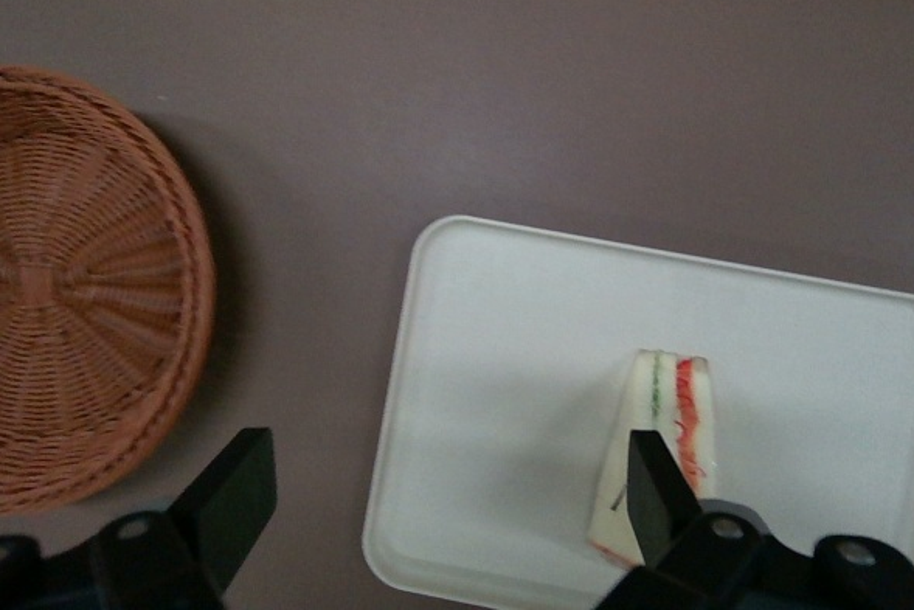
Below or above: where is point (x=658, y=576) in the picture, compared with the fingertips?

In the picture, point (x=658, y=576) is below the fingertips.

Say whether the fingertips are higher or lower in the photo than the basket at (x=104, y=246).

In the photo, the fingertips appear lower than the basket at (x=104, y=246).

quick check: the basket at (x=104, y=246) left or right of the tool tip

Easy: left.

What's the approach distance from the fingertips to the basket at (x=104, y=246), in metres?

I'd say 0.270 metres.

